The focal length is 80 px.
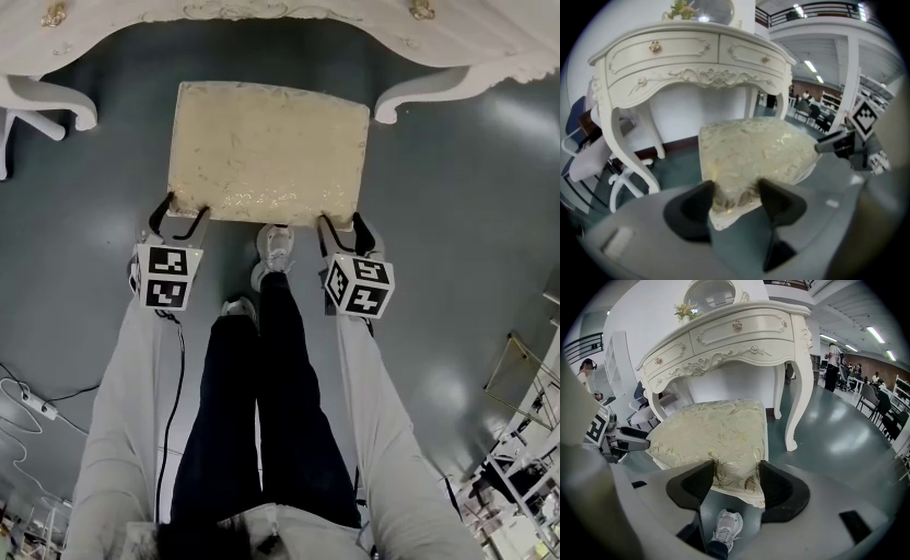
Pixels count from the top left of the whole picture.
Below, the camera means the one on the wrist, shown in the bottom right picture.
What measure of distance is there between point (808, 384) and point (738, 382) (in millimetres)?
566

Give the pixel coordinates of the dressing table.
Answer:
[735,334]

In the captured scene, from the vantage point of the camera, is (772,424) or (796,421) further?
(772,424)

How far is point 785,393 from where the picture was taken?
3.882ft

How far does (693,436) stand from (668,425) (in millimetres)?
92

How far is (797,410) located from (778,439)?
33.5cm

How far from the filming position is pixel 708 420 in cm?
14.1

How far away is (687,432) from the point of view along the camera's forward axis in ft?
0.43

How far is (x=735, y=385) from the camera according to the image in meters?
0.73

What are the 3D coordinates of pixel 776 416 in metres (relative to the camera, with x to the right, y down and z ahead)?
(0.418, -0.049, 0.774)

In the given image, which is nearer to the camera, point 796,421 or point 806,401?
point 806,401

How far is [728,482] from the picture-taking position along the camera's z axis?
8.7 centimetres

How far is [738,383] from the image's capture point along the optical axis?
2.345 ft

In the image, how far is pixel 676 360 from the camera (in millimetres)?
282

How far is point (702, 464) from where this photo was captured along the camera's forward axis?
77mm

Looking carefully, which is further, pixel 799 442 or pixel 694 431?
pixel 799 442

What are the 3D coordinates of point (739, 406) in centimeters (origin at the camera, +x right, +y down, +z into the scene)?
(1.0, -3.2, 16.8)

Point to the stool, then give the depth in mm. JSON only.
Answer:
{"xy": [719, 432], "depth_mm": 121}

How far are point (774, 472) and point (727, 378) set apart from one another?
77.6 centimetres
